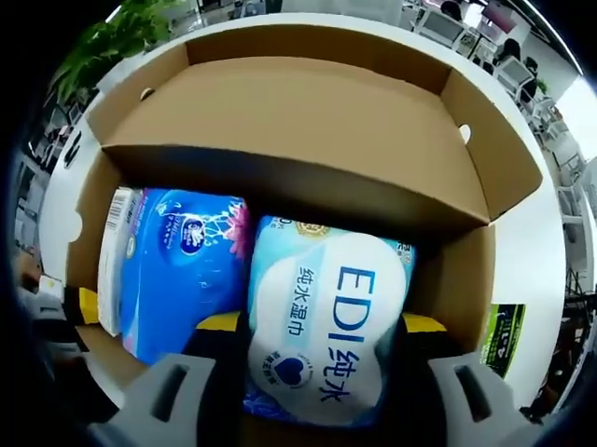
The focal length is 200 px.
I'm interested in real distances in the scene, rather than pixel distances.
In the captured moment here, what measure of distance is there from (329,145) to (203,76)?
6.03 inches

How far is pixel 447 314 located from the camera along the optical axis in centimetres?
7.7

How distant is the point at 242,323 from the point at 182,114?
134 millimetres

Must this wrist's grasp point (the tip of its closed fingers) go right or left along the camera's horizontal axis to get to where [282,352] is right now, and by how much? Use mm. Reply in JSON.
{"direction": "left", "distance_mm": 24}

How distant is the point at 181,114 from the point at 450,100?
21.0 cm

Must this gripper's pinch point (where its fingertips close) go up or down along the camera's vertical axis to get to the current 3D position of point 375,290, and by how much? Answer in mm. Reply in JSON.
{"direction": "up", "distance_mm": 28}

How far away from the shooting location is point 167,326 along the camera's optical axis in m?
0.080

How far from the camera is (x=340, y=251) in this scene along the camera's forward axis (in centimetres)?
8.2

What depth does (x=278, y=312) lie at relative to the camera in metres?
0.078

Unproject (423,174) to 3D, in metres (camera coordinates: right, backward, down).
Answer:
(0.052, -0.077, -0.024)

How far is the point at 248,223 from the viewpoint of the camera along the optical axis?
0.361ft

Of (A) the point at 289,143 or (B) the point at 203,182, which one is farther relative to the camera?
(B) the point at 203,182

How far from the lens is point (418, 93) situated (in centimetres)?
12.1

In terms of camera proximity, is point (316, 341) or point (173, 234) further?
point (173, 234)

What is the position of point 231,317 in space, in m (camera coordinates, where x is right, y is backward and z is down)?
(-0.040, -0.085, 0.045)

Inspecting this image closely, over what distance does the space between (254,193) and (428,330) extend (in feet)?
0.382

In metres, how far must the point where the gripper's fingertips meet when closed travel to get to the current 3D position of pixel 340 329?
0.055

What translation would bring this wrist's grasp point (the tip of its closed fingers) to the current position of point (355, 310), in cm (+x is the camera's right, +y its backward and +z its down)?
(0.7, 5.2, -2.0)

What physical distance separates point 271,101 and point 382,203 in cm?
8.4

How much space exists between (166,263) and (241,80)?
137 millimetres

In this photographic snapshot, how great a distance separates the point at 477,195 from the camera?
0.076 m

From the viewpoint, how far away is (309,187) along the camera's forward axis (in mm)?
89

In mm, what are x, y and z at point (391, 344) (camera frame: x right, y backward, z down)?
(38, -76, 56)

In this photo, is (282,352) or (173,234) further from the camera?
(173,234)

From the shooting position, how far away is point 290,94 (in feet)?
0.329
